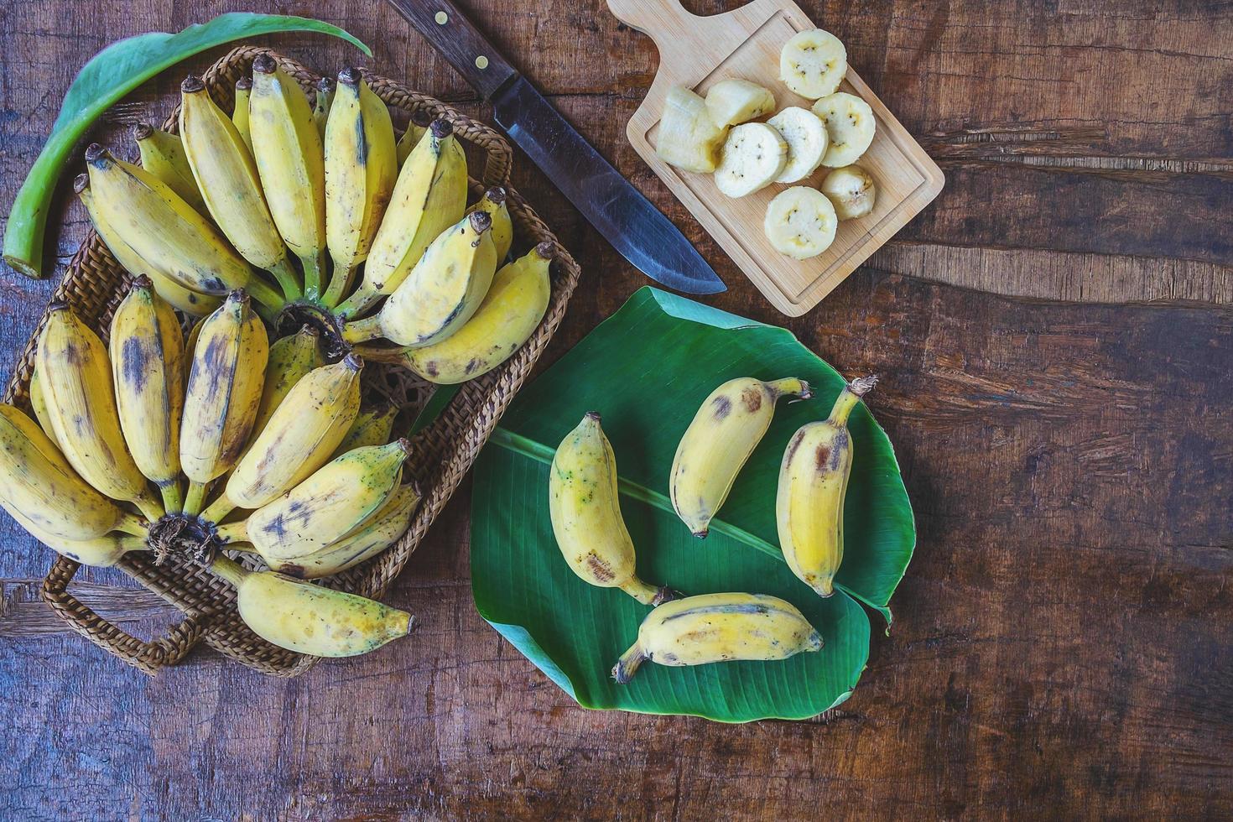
need width of the cut banana chunk at pixel (688,133)
I need it in centimeters. Round it. Number only.
=> 4
How long do you think the bunch of bananas at pixel (322,225) is? I need it in centimeters. Round it. Number only.
=> 23
Quick check: width of the round banana slice at pixel (800,222)? I need it in centimeters. Round it. Number only.
=> 4
will need to grip the yellow banana at pixel (290,165), how wide is it
I need it in centimeters. Round it. Number only.
=> 3
What's the overall length of the yellow banana at pixel (290,165)? I need it in centimeters. Round it. Number only.
=> 12
Tell me how far into the scene the bunch of bananas at pixel (322,225) sits, measured from the camera. I need it in centimeters. Round it. Number only.
=> 52
how far away is the round banana slice at pixel (800,222) from the camera in this shot
I need it in centimeters. Round it. Number only.
=> 59
